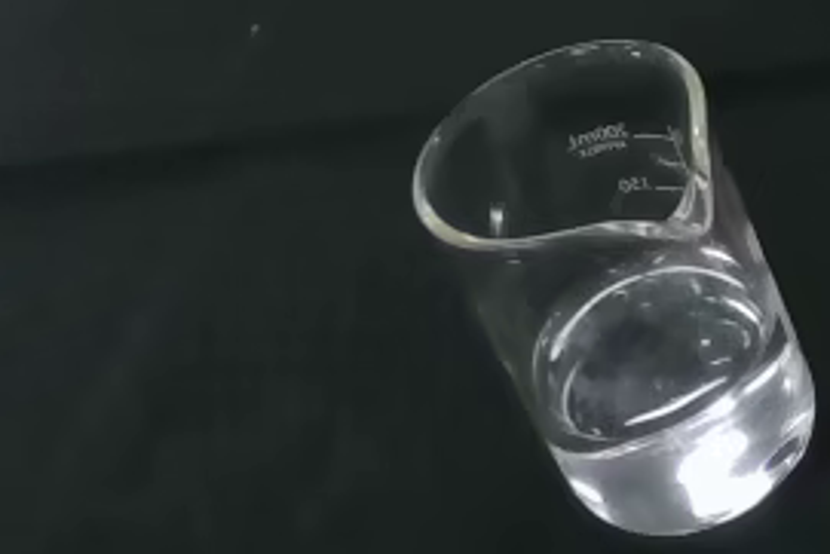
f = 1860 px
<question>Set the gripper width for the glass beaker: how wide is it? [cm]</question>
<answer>6.1</answer>
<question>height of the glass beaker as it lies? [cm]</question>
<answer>9.8</answer>
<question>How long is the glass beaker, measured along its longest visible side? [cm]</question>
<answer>11.5</answer>
